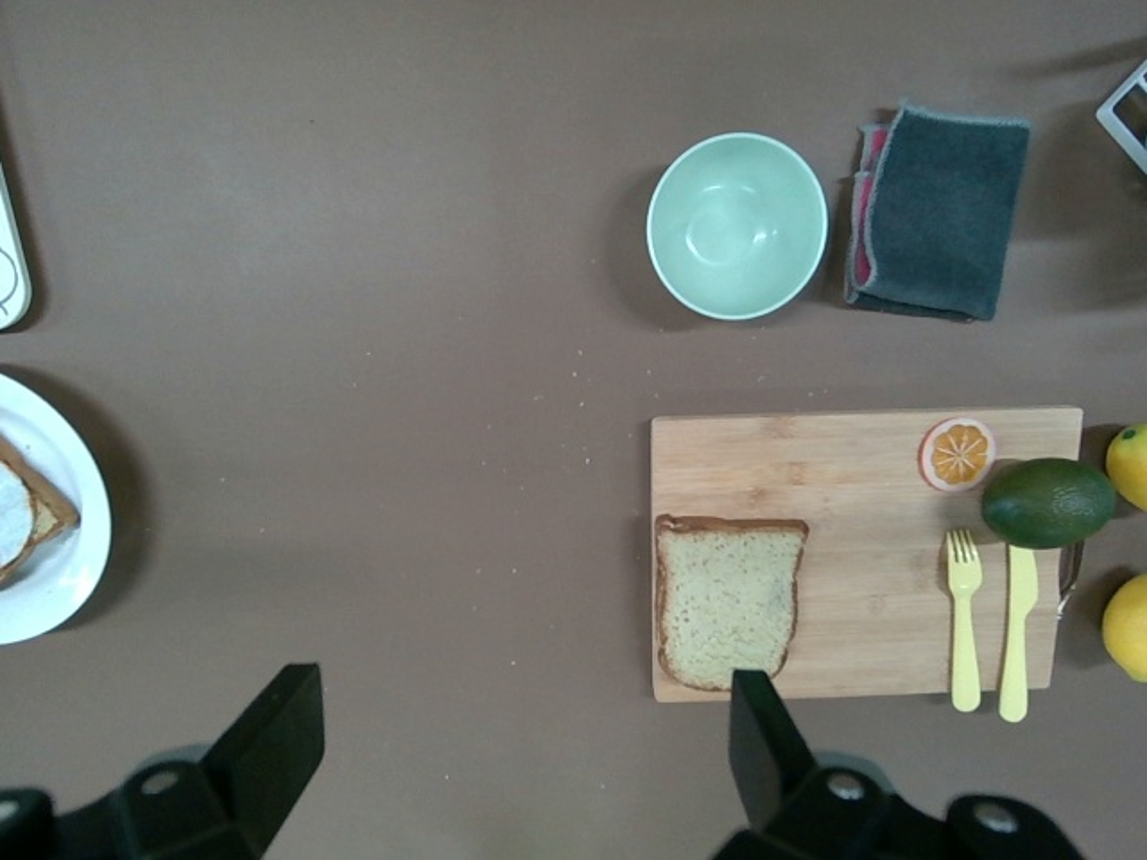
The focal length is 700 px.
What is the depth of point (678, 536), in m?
0.52
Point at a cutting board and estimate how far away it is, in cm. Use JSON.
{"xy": [843, 473], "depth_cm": 53.1}
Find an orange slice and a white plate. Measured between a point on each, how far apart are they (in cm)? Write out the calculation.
Orange slice: pixel (957, 452), depth ~ 52.3 cm
White plate: pixel (54, 583), depth ~ 54.1 cm
Difference in the image plane ~ 70.8 cm
Depth difference = 54.1 - 52.3 = 1.8 cm
Straight-line distance = sqrt(difference in the image plane**2 + depth difference**2) = sqrt(70.8**2 + 1.8**2) = 70.8 cm
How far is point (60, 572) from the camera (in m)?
0.54
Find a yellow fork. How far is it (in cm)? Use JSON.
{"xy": [965, 574], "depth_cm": 53.6}
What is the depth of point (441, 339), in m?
0.53
